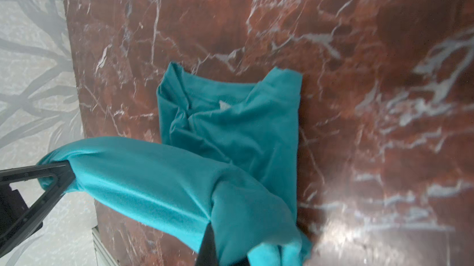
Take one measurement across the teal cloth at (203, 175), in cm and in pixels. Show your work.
Actual size ≈ 19.1 cm
Edges: (72, 170), (296, 180)
Apparent size = sqrt((296 - 72)^2 + (180 - 170)^2) = 224 px
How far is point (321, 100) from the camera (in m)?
0.141
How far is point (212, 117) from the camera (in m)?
0.203
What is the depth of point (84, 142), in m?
0.171
